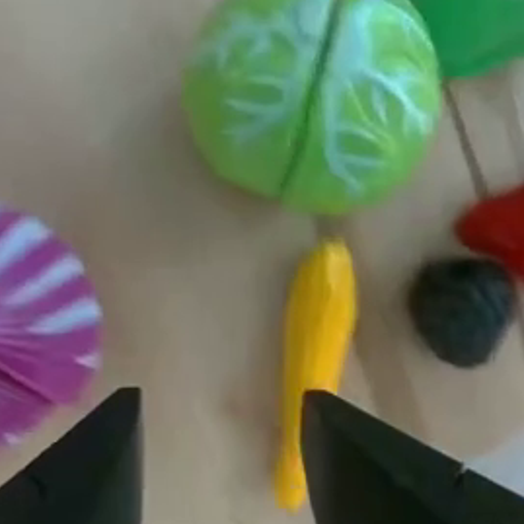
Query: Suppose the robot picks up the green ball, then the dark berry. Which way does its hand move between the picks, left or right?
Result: right
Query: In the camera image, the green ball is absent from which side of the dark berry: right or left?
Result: right
